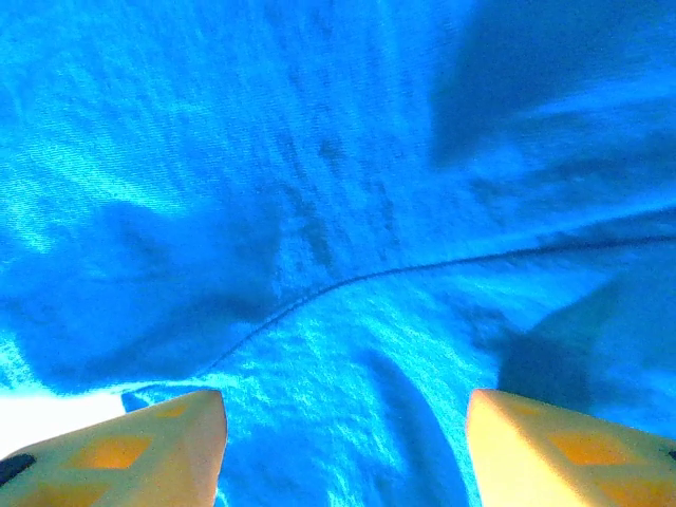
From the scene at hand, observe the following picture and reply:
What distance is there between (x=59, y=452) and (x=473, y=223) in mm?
88

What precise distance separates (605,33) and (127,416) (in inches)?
4.43

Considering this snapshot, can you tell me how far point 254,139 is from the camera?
0.102 metres

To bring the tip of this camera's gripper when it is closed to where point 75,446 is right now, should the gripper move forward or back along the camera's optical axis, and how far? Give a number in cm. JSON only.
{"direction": "back", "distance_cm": 2.6}

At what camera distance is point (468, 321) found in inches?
3.81

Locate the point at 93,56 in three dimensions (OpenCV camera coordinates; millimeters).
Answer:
(-64, -52, 106)

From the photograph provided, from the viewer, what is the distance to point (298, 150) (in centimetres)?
10.0

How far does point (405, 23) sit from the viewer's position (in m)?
0.085

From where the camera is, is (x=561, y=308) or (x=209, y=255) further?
(x=209, y=255)

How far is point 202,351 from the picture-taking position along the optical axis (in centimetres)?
12.3

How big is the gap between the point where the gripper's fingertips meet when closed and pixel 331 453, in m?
0.042

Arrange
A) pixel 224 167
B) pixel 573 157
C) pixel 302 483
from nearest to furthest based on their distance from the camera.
pixel 573 157 → pixel 224 167 → pixel 302 483

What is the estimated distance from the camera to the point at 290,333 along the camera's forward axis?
0.384 feet

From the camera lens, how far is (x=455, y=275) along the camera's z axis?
97 mm

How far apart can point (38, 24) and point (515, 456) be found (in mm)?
149

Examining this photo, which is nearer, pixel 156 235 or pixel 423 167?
pixel 423 167

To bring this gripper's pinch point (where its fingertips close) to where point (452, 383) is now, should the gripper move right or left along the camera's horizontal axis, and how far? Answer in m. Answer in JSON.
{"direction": "right", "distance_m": 0.027}

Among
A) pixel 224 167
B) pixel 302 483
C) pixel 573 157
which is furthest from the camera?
pixel 302 483

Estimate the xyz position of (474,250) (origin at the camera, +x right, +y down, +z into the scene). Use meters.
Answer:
(0.031, -0.002, 0.094)

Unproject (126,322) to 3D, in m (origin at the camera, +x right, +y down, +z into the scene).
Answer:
(-0.066, 0.020, 0.127)

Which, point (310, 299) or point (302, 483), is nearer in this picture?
point (310, 299)

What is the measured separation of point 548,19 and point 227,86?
70 mm

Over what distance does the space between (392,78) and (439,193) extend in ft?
0.088

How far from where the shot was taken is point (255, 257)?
0.113 meters

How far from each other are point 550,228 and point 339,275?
5.0 centimetres

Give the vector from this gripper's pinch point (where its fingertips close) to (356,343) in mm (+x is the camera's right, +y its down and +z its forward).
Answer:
(3, -11, 19)

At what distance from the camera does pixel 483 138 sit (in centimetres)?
8.5
